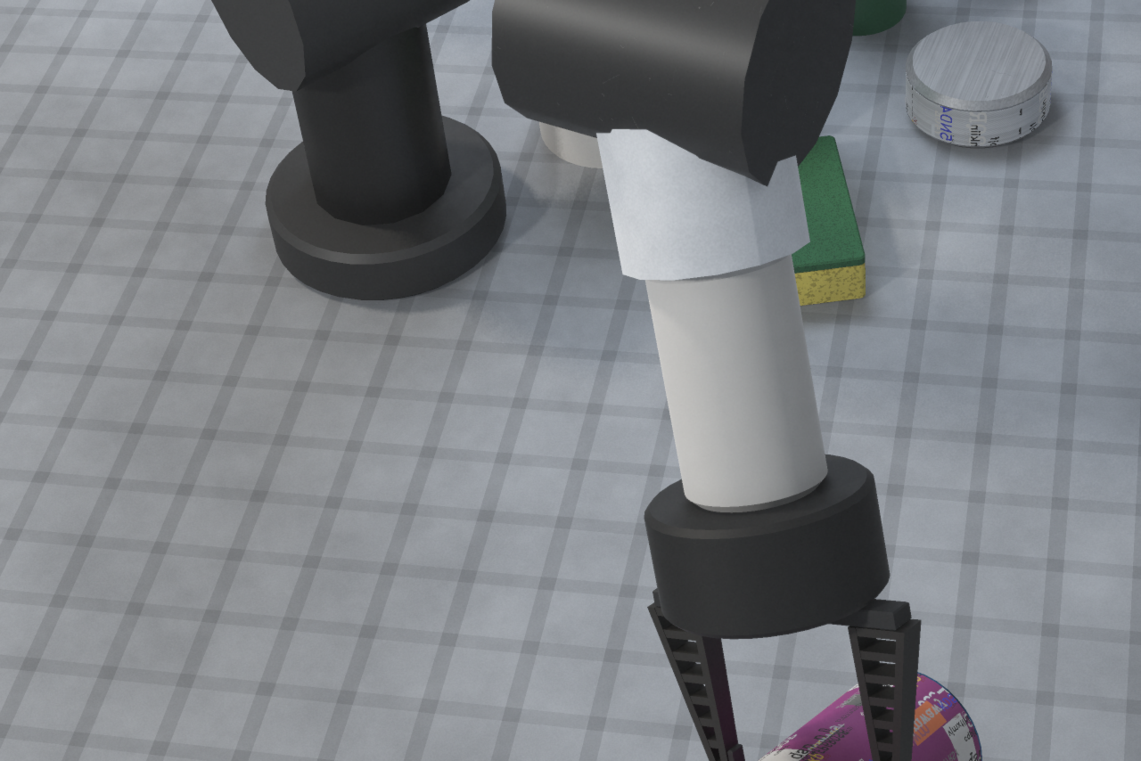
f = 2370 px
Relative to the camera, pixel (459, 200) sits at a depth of 1.34 metres.
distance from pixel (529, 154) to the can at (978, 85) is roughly 0.27 metres
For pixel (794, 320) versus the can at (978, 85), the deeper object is the can at (978, 85).
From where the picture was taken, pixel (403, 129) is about 1.30 metres away.
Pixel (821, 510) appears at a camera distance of 0.71 metres.
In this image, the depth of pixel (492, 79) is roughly 1.48 metres.
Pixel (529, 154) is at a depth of 1.42 metres.
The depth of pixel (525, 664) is 1.14 metres.
